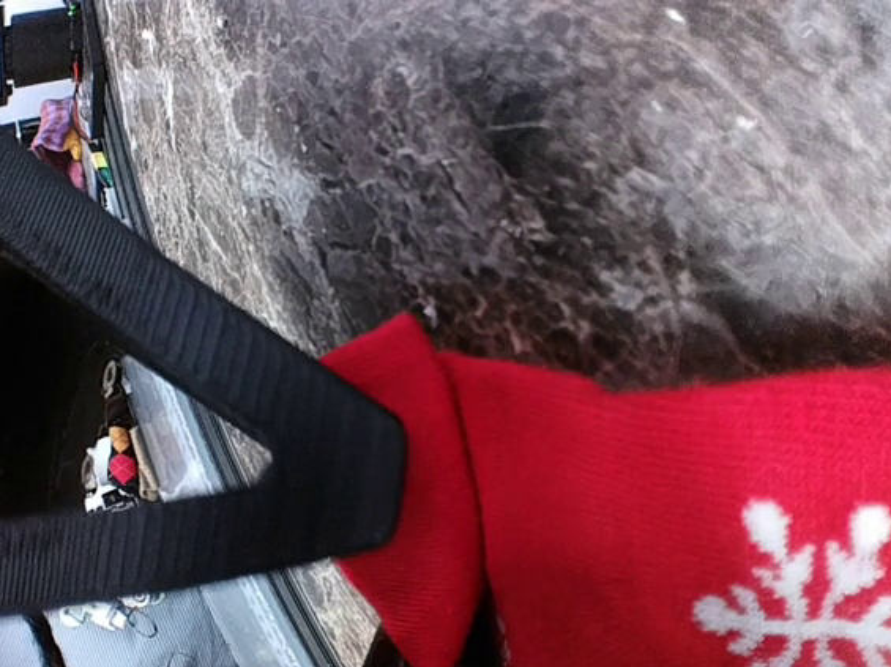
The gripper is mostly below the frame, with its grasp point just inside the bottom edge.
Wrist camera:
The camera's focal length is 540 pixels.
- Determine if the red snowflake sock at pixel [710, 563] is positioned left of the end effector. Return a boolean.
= false
